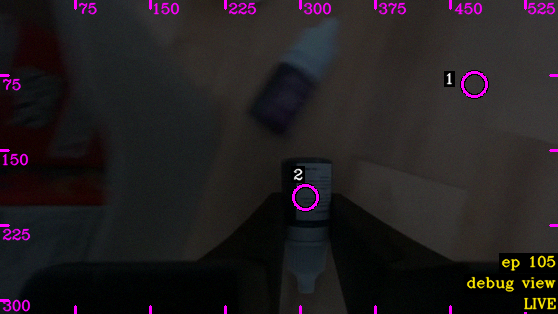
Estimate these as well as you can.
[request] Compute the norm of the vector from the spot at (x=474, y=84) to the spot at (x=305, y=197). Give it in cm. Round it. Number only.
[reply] 8
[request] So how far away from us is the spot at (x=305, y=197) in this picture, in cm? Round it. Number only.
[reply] 9
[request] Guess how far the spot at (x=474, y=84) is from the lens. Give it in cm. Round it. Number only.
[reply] 11
